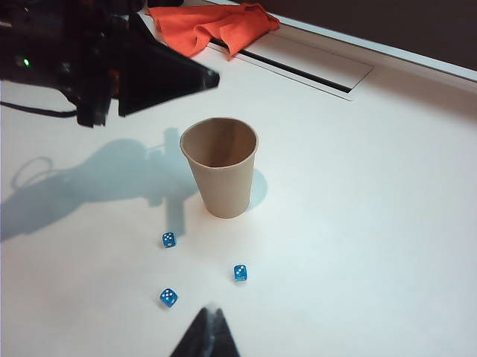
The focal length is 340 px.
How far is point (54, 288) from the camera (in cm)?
33.4
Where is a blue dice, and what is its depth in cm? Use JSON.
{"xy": [168, 297], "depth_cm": 31.0}
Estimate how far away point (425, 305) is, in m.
0.31
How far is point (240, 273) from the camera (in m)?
0.32
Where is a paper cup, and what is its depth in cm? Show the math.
Location: (219, 145)
Edges: (209, 118), (246, 207)
Size in pixels = sqrt((246 - 209)^2 + (207 - 118)^2) = 96 px
Real size ≈ 10.7 cm
Depth = focal length * real size / size in pixels = 340 * 10.7 / 96 = 37.9 cm
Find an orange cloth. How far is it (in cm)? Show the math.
Location: (188, 27)
Edges: (162, 32), (277, 27)
Size in pixels = sqrt((277 - 162)^2 + (32 - 27)^2) = 115 px
Real size ≈ 22.3 cm
Depth = focal length * real size / size in pixels = 340 * 22.3 / 115 = 65.9 cm
